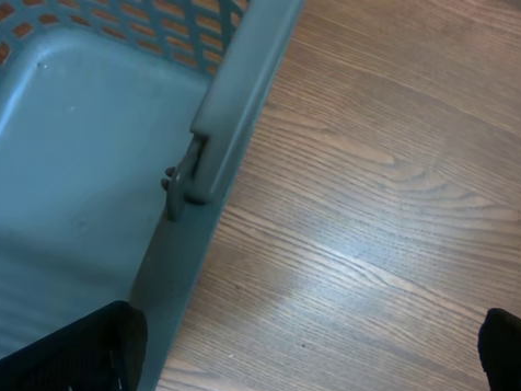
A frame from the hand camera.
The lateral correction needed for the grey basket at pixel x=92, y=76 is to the left.
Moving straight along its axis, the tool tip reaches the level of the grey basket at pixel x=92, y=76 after 32.6 cm.
